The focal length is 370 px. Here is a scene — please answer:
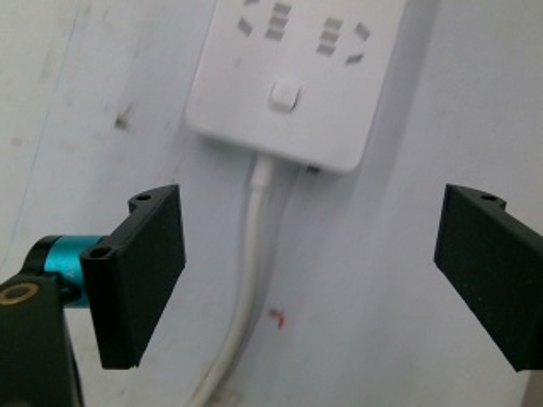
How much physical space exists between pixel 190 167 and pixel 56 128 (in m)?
0.076

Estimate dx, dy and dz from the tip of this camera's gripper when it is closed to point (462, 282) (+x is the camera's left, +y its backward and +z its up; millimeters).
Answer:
(-39, 17, -13)

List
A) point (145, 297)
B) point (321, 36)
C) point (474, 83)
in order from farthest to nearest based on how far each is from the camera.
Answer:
1. point (474, 83)
2. point (321, 36)
3. point (145, 297)

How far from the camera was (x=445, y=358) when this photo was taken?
0.665 feet

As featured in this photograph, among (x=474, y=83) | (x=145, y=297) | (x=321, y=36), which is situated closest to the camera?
(x=145, y=297)

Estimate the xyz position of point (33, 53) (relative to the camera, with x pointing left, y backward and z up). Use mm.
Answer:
(130, -202, 82)

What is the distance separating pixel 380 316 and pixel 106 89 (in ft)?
0.644

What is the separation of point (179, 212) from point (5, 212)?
0.147 metres

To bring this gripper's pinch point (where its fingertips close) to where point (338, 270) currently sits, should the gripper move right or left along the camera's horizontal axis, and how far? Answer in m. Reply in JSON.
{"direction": "right", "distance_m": 0.025}

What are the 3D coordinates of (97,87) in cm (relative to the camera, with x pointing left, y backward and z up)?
(9.5, -20.2, 6.4)

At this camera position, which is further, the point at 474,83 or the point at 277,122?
the point at 474,83

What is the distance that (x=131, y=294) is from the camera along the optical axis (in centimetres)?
7.6

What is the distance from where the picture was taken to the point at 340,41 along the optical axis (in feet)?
0.566

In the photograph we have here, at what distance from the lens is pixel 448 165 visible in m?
0.202

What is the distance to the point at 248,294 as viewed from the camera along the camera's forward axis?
0.197 m

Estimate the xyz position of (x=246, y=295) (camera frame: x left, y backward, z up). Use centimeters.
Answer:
(1.3, -19.7, -4.9)

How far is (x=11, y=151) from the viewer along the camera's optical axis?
0.666 feet

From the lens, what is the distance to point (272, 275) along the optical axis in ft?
0.666

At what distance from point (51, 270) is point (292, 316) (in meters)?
0.145

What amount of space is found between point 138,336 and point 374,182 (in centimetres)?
15.5

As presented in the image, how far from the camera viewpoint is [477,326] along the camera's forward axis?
0.664 feet

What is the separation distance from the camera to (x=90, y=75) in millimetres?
202

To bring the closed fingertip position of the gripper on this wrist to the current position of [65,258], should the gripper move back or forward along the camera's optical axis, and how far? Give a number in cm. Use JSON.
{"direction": "back", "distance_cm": 3.3}

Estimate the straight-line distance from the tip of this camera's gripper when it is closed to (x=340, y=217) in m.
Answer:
0.093

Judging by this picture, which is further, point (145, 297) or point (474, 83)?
point (474, 83)

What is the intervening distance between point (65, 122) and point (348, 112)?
5.99 inches

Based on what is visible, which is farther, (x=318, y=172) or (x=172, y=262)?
(x=318, y=172)
